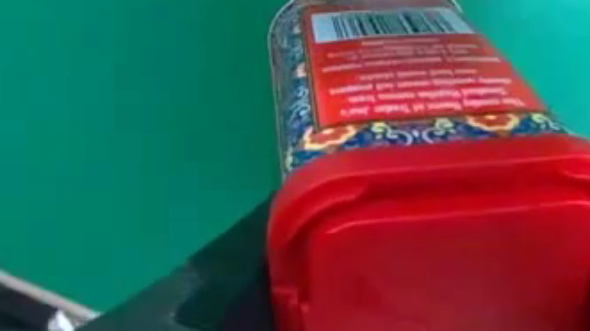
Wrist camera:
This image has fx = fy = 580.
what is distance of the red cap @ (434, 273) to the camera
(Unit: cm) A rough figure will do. 7 centimetres.
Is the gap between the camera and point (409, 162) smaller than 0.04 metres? Nope.
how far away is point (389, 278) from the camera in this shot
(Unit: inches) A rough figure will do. 3 inches.
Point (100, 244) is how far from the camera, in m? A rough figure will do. 0.18 metres.
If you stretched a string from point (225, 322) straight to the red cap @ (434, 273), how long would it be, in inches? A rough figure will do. 1 inch.
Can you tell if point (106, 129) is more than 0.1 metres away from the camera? Yep.
